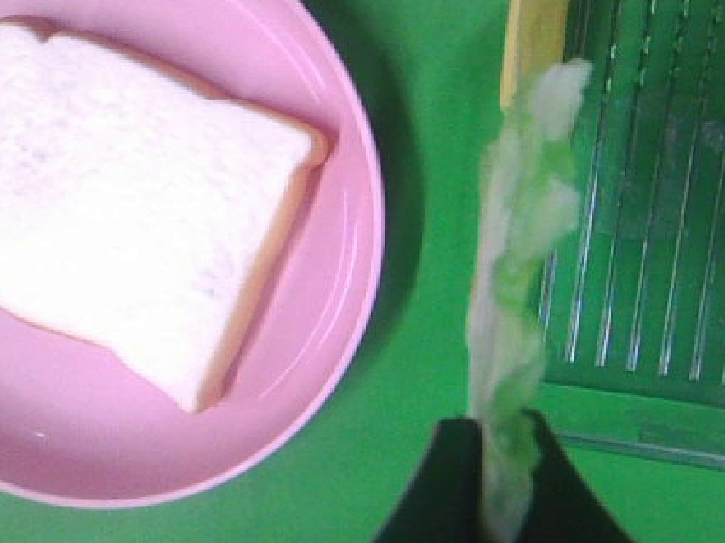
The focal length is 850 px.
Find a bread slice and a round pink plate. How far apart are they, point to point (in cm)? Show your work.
Bread slice: at (116, 203), depth ≈ 28.9 cm
Round pink plate: at (36, 411), depth ≈ 32.0 cm
Gap in the image plane ≈ 8.6 cm
Depth gap = 32.0 - 28.9 = 3.1 cm
Total distance = sqrt(gap in the image plane^2 + depth gap^2) = sqrt(8.6^2 + 3.1^2) = 9.1 cm
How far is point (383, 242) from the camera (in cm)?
27.8
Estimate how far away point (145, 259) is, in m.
0.291
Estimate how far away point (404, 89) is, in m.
0.301
